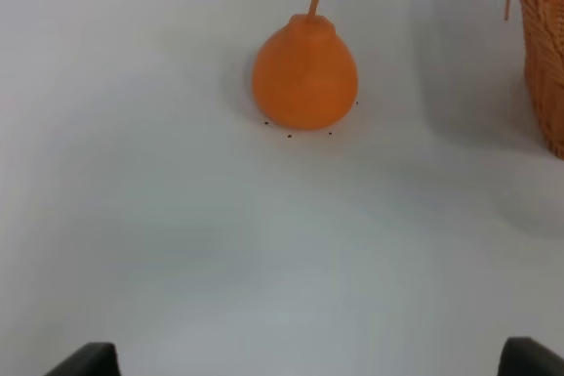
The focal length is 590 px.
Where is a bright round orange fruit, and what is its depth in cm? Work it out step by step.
Location: (305, 75)
Opposite edges: (275, 33), (332, 124)
Apparent size = sqrt((332 - 275)^2 + (124 - 33)^2) = 107 px
True size: about 8.0 cm
Distance = focal length * true size / apparent size = 590 * 8.0 / 107 = 44.1 cm
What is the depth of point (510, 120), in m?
0.499
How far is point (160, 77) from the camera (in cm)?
51.6
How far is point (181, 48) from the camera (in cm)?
53.6
